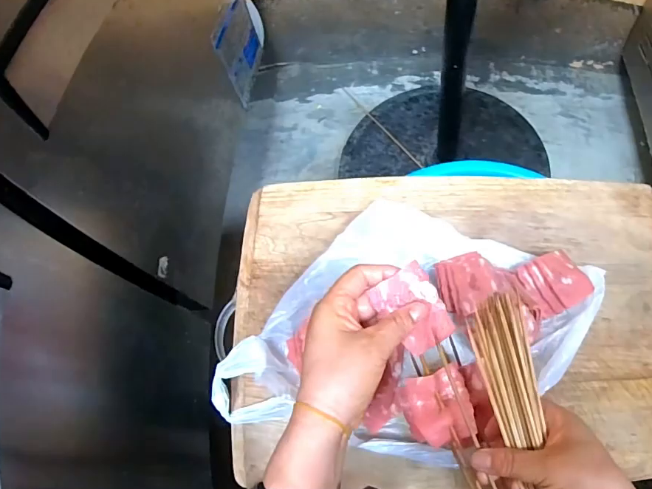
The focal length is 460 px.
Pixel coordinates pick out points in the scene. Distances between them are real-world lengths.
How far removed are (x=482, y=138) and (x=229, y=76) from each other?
0.518 m

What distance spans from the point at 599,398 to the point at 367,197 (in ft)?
1.070

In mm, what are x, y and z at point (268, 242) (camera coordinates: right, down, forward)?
(-66, -3, 513)

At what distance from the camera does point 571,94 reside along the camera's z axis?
36.52 inches

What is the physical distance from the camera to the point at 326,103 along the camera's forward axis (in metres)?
1.027

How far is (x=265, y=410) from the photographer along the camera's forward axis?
43.7 cm

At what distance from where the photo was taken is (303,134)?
3.279 ft

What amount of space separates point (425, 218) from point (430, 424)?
22.3 centimetres

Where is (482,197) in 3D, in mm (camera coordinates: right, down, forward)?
(167, -53, 471)

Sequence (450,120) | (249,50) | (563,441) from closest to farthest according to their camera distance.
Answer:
(563,441) → (450,120) → (249,50)

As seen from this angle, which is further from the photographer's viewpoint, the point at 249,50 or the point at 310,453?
the point at 249,50

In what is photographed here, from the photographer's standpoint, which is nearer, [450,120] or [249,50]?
[450,120]

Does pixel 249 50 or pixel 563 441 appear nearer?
pixel 563 441

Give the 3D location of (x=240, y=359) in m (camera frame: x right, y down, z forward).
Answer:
(-0.085, 0.103, 0.419)

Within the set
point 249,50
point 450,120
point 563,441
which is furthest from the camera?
point 249,50

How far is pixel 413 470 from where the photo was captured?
391 millimetres

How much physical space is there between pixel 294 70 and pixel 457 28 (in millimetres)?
602

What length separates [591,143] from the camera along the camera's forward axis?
34.75 inches

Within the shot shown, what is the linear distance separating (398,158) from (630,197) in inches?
19.77

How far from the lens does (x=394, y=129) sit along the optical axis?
91.1cm

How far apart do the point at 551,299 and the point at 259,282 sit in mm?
307

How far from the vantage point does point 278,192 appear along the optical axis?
53.5 cm

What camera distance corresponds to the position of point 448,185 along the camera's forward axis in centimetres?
48.4
